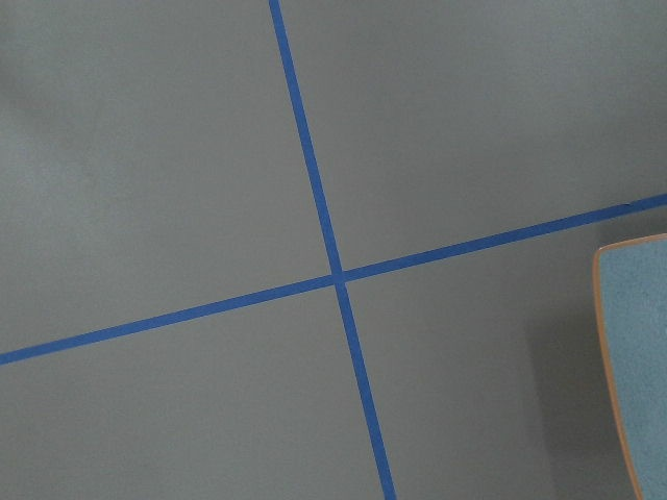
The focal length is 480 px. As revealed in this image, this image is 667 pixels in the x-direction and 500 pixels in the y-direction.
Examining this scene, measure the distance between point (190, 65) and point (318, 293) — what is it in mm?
264

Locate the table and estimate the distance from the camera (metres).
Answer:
(157, 146), 0.477 metres

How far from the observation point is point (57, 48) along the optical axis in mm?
501

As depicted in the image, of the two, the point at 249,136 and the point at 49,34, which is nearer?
the point at 249,136

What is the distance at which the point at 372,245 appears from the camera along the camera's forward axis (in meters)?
0.447

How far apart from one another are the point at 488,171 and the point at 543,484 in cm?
27.7

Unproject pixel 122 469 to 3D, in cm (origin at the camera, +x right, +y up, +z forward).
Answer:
(-19.1, -19.7, 43.6)

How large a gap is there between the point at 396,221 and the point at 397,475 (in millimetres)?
224

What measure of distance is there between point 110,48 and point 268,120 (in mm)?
186

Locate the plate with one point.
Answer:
(641, 365)

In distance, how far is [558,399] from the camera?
415mm

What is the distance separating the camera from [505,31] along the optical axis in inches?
18.34

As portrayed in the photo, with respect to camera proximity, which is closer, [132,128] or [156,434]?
[156,434]

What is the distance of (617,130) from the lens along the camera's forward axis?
44.4 cm

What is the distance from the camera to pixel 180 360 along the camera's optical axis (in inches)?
17.55

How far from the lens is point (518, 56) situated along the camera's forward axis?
461 mm

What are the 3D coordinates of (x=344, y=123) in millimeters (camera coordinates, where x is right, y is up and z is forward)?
(10, 124, 466)

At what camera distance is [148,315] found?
1.491ft

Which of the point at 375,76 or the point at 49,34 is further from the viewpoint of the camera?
the point at 49,34
